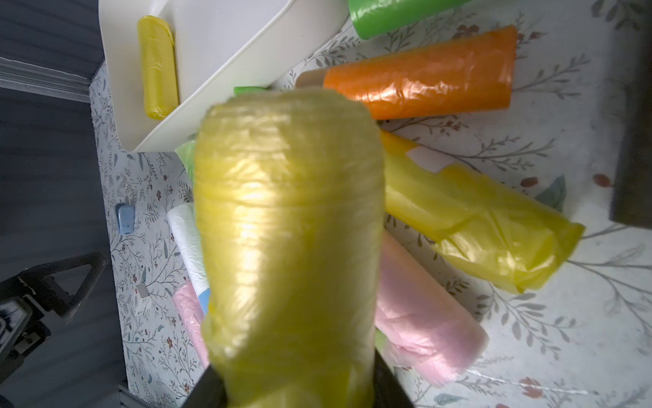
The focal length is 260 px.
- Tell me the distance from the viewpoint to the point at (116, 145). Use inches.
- 20.9 inches.
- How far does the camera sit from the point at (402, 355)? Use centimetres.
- 18.6 centimetres.
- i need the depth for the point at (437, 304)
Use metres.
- 0.181 metres.
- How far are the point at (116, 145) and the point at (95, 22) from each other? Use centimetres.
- 23.4 centimetres.
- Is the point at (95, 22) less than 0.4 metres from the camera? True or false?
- False.
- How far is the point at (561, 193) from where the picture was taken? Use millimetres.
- 175 millimetres.
